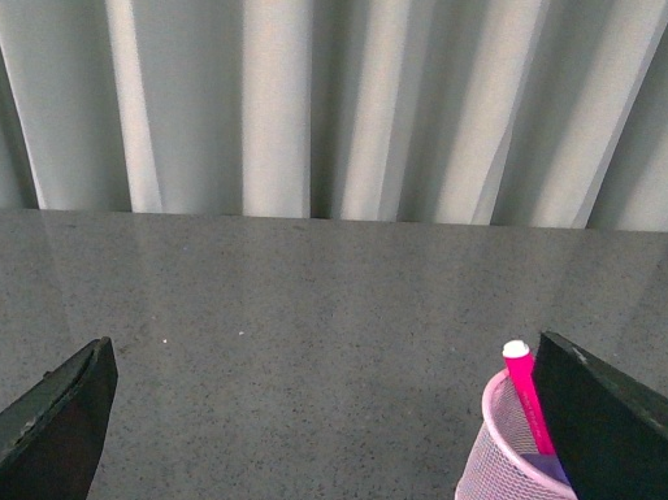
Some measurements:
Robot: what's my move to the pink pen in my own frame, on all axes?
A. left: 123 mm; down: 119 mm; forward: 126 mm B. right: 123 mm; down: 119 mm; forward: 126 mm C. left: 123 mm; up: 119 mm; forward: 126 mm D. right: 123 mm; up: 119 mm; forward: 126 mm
B

